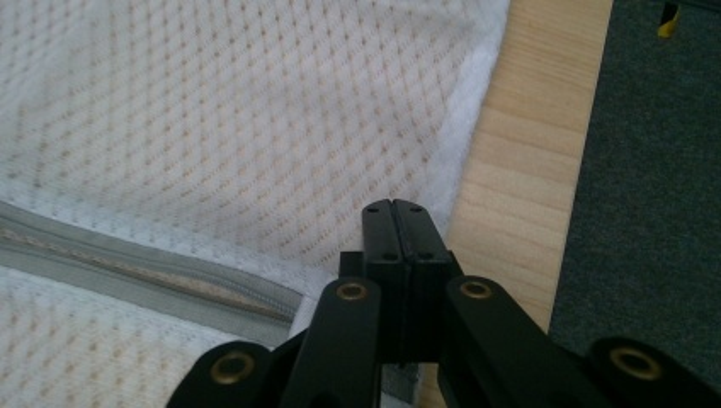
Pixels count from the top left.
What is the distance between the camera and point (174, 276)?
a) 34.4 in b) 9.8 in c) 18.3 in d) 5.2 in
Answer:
d
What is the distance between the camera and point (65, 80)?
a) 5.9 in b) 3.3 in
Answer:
a
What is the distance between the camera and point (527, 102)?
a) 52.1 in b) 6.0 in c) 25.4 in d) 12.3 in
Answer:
b
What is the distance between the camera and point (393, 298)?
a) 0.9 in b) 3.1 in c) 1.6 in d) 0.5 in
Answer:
b
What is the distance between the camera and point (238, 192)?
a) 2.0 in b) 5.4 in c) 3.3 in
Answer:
b
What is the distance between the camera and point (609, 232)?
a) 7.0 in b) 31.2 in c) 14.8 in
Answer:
b
